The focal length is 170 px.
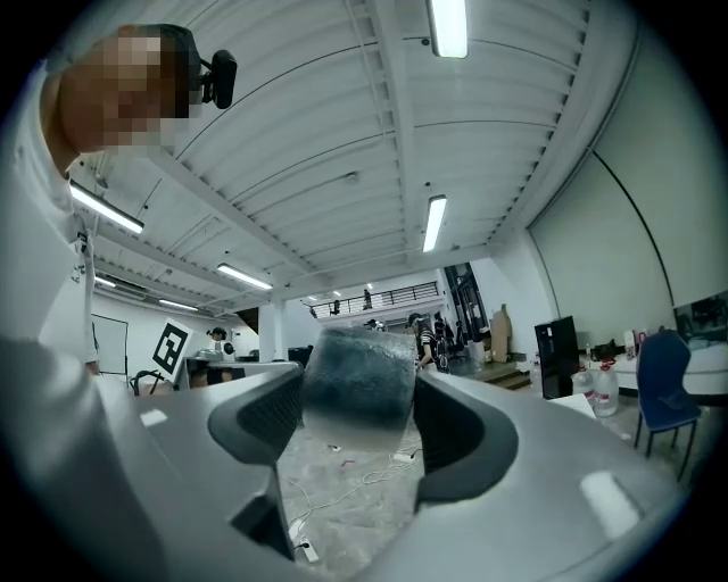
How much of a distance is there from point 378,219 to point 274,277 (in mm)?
2712

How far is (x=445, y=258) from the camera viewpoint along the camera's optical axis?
366.3 cm

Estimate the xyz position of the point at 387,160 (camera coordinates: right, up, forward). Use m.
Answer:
(0.266, 1.273, 1.482)

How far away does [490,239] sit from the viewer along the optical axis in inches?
126.33

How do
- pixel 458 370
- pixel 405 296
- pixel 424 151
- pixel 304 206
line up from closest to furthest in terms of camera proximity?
1. pixel 424 151
2. pixel 304 206
3. pixel 458 370
4. pixel 405 296

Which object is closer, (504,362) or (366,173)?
(366,173)

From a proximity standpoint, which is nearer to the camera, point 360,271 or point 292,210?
point 292,210

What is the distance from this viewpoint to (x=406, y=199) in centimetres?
183.0

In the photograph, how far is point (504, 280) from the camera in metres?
3.172

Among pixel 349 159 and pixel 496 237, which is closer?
pixel 349 159

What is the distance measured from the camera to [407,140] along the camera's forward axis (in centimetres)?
111.2

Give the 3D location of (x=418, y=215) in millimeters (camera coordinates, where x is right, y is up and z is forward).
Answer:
(845, 1071, 2358)

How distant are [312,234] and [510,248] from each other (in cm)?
371.5

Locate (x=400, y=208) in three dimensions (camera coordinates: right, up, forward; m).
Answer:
(0.547, 1.081, 2.186)

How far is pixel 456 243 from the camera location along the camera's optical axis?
3.303 metres

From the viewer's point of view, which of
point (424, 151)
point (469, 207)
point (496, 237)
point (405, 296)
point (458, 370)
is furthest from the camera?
point (405, 296)

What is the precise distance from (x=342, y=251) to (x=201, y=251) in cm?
251.0

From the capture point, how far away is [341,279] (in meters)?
4.189

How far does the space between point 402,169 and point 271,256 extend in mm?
2515

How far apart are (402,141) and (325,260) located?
2.531m

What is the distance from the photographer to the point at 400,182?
1.738 m

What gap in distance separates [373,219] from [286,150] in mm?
1452

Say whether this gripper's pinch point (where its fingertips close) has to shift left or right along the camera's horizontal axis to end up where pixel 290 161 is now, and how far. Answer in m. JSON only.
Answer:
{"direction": "left", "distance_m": 0.651}

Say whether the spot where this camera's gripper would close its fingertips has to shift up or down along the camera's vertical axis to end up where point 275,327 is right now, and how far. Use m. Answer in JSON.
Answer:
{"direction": "down", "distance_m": 1.024}

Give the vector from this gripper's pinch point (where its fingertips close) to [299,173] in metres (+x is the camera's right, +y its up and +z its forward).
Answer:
(-0.602, 1.200, 1.375)

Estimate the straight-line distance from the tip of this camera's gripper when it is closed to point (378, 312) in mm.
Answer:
6917

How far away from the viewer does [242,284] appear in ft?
12.151
